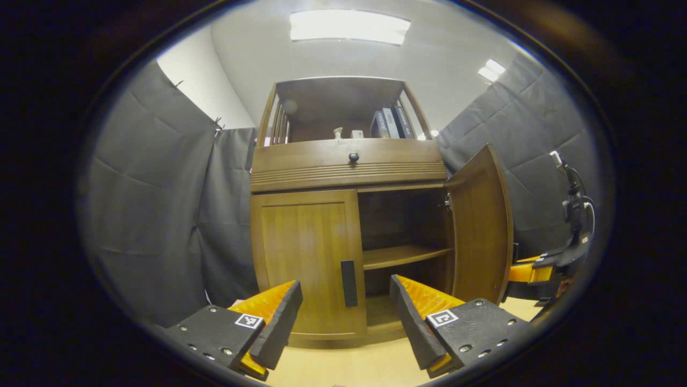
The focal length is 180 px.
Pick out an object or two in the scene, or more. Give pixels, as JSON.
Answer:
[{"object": "shelf", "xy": [402, 255]}, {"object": "shoe cabinet", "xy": [343, 166]}]

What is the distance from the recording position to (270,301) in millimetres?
96
